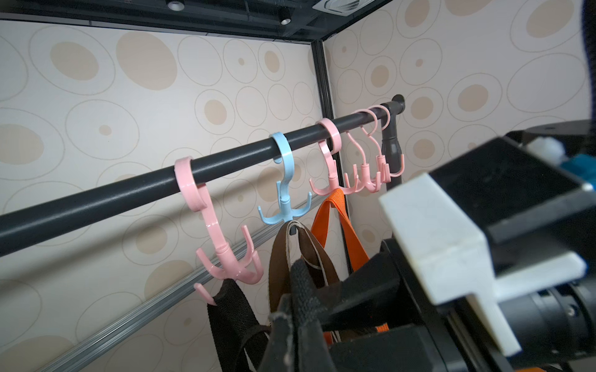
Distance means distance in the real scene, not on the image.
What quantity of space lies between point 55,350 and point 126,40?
0.549 metres

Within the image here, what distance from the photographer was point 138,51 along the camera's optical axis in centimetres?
41.8

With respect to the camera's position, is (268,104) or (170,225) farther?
(268,104)

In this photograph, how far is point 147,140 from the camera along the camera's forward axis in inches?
17.25

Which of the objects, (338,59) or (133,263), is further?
(338,59)

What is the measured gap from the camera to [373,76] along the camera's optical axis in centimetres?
65.7

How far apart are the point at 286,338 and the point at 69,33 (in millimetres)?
560

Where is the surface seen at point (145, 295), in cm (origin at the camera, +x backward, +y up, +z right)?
(-45.4, -22.5, -32.7)

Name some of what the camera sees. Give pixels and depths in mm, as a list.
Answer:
- end pink hook (226,257): 178 mm

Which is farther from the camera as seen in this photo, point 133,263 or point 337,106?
point 337,106

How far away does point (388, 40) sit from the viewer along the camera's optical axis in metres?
0.595

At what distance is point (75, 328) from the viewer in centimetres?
38.1

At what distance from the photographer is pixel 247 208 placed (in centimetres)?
61.2

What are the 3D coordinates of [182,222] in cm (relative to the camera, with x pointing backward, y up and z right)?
(-49.4, -8.2, -26.9)

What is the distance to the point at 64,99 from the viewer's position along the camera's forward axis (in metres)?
0.355

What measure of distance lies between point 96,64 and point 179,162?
0.411 metres

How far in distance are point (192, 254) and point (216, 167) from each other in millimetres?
437

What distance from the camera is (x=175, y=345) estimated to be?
0.503 metres
